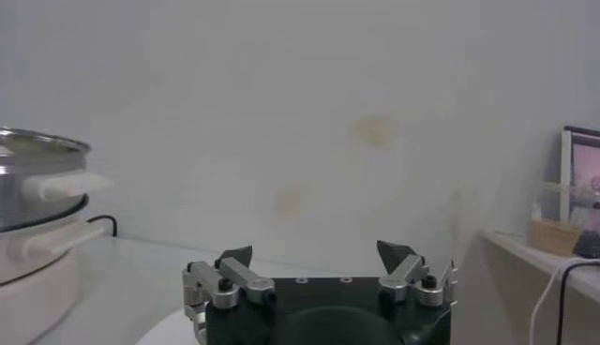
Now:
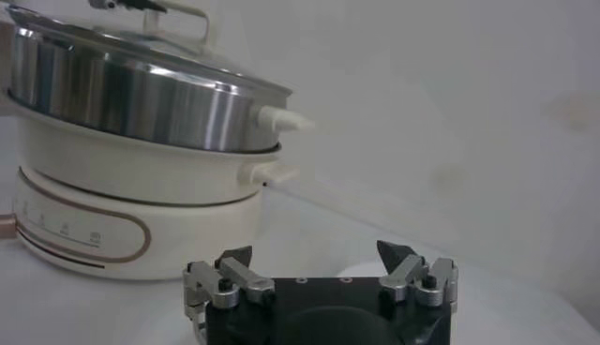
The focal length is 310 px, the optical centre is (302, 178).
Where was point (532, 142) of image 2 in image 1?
[347, 160]
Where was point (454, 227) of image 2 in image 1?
[302, 242]
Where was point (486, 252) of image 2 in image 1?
[332, 259]
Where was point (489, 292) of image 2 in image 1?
hidden
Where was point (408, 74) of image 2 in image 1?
[236, 111]
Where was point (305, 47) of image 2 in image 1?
[134, 92]
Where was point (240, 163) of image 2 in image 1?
[9, 240]
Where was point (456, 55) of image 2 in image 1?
[273, 92]
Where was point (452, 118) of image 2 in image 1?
[281, 147]
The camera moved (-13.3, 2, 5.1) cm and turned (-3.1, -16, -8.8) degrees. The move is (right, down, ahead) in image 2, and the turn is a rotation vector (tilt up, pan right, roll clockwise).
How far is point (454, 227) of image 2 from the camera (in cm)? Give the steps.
Same point in image 1: (302, 242)
Lens distortion: small
Corrected for the turn = (302, 242) rotated by (3.1, 16, 8.8) degrees = (381, 233)
Parallax in x = 381 - 454 = -73 px
Pixels from centre = 381 - 302 = 79 px
Depth = (focal length · move right - pixels from centre · move ahead) / parallax = (310 · (-13.3) - 79 · 5.1) / (-73) = (-4123 - 402.9) / (-73) = -4525.9 / (-73) = 62.0 cm
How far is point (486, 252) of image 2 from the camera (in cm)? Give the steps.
Same point in image 1: (332, 259)
Lens distortion: small
Corrected for the turn = (332, 259) rotated by (3.1, 16, 8.8) degrees = (410, 256)
Parallax in x = 410 - 486 = -76 px
Pixels from centre = 410 - 302 = 108 px
Depth = (focal length · move right - pixels from centre · move ahead) / parallax = (310 · (-13.3) - 108 · 5.1) / (-76) = (-4123 - 550.8) / (-76) = -4673.8 / (-76) = 61.5 cm
